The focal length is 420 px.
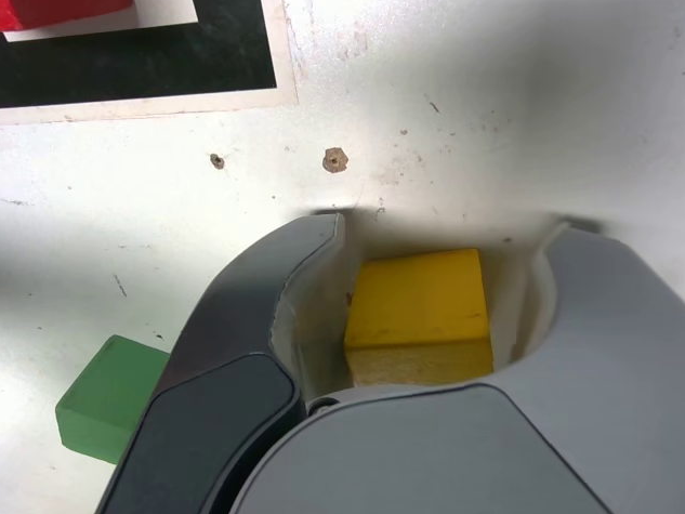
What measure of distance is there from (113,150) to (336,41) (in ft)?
0.274

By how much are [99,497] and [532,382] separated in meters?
0.399

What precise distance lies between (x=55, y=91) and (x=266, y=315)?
0.356 feet

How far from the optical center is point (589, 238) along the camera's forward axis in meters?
0.097

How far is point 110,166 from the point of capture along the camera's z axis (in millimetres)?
144

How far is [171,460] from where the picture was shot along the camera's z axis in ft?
0.201

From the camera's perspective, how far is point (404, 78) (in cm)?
11.2

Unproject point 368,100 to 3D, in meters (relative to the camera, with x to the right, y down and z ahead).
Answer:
(0.007, -0.044, 0.117)

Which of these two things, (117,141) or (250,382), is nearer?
(250,382)

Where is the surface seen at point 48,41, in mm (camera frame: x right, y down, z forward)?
(-86, -63, 121)

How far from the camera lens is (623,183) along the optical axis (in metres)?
0.120

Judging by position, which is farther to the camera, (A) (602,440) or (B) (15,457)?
(B) (15,457)

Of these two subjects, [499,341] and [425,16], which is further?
[499,341]

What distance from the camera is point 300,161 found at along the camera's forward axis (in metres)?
0.132

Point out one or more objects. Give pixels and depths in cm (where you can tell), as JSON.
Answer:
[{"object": "red cube", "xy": [63, 10]}, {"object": "green cube", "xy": [104, 396], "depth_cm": 18.1}, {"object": "yellow cube", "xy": [419, 300], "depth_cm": 12.4}]

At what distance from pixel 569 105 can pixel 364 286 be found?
0.076m

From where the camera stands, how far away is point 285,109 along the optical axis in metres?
0.122

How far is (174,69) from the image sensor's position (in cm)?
12.0
